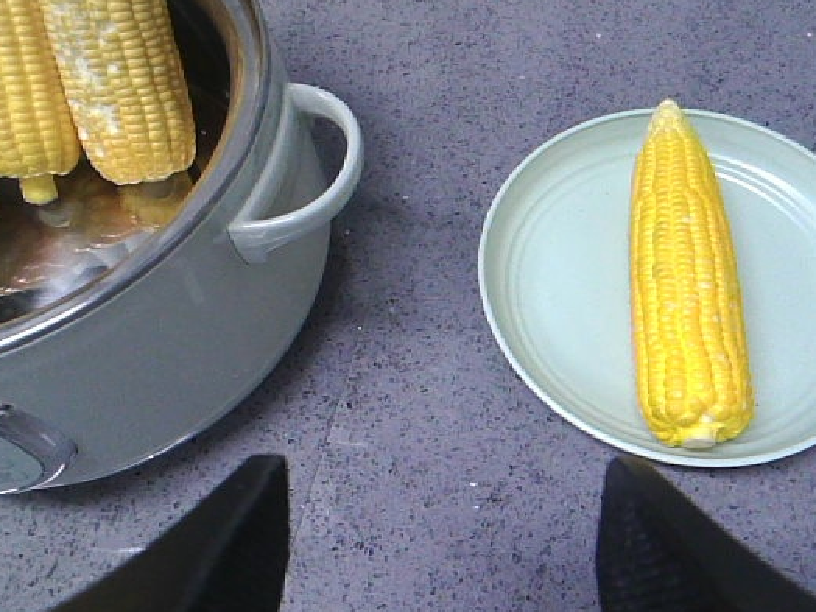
<question>Would it be wrong to say the gripper is to the left of the corn in the wrist camera image?</question>
<answer>no</answer>
<question>Which gripper side, left or right, should face away from the corn for a sideways push, as the camera sees it?</question>
<answer>left</answer>
